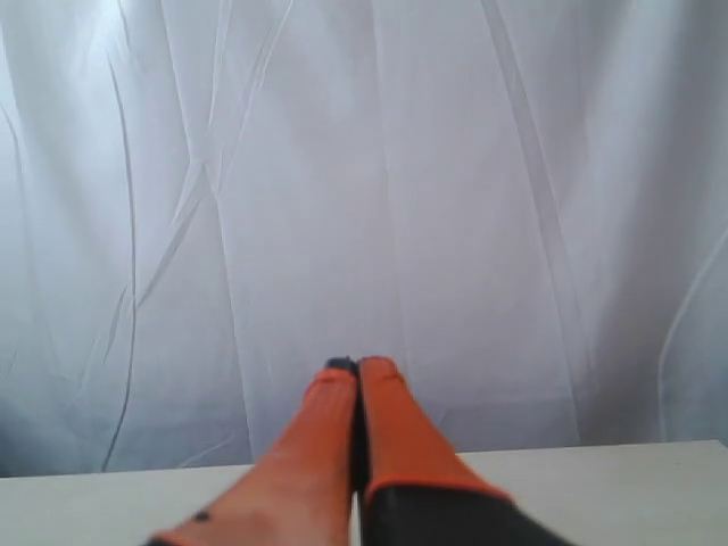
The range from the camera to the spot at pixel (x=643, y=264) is 74.4 cm.
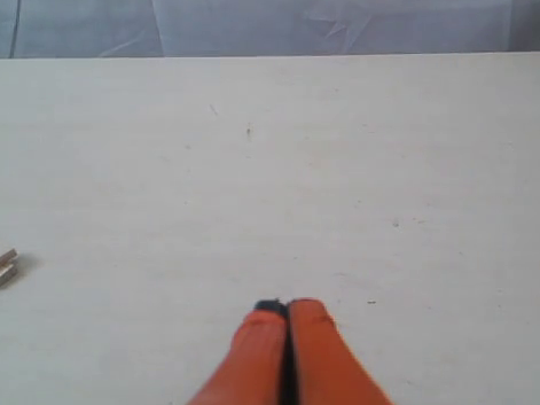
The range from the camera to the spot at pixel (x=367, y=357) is 32.0 cm.
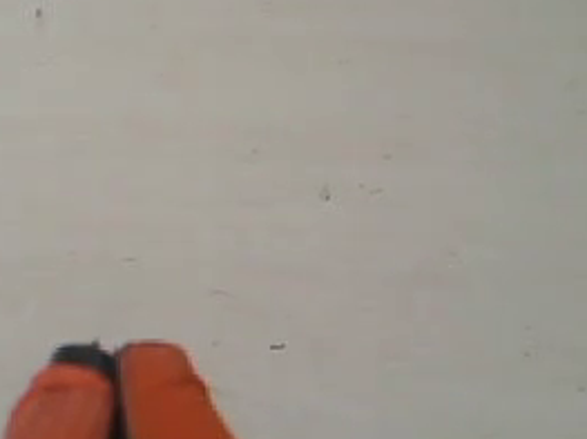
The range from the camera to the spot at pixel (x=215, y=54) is 49.2 cm.
